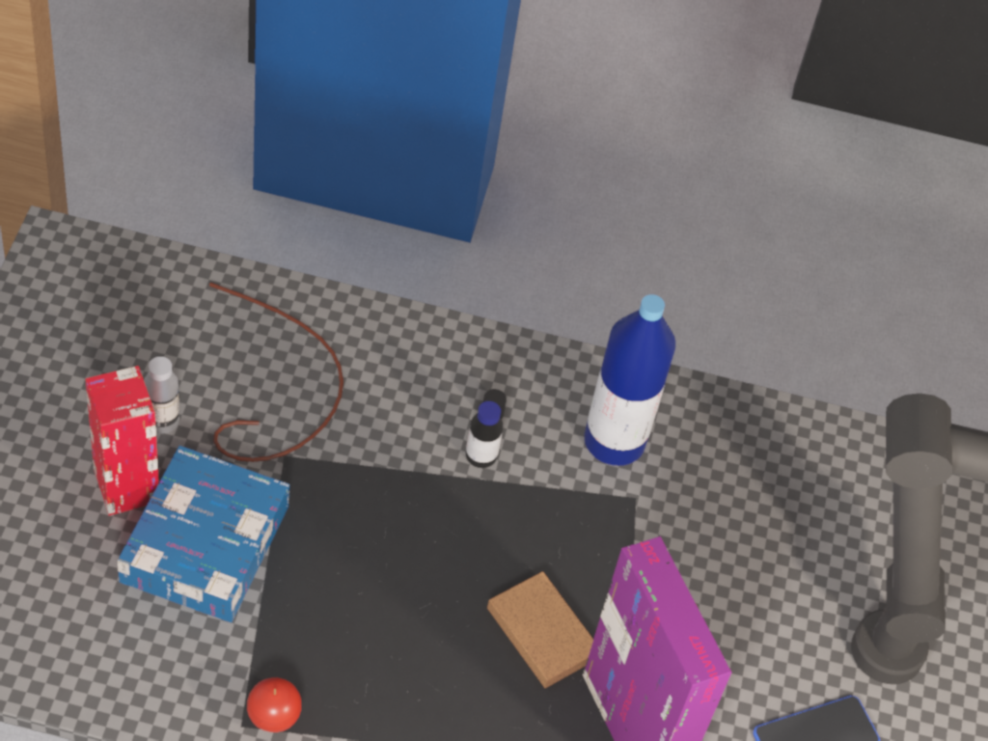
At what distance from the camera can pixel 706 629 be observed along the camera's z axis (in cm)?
230.9

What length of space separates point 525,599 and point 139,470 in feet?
1.731

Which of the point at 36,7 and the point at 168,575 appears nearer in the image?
the point at 168,575

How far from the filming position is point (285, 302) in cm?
291.9

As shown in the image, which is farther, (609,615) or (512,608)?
(512,608)

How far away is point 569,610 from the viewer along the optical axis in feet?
8.681

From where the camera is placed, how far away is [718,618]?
2.690 m

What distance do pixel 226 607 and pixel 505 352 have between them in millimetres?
585

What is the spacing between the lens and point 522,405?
285.8cm

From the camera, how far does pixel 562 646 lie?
2613mm

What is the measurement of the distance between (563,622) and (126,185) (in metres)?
1.841

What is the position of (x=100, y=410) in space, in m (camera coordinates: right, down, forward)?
(-0.489, 0.050, 2.522)

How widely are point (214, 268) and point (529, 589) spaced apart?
0.686 metres

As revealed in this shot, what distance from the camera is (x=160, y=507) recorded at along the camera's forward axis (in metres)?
2.630

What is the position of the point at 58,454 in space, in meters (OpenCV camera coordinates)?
(-0.585, 0.113, 2.727)

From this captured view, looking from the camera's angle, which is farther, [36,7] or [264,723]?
[36,7]

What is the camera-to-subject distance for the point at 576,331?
13.200 ft
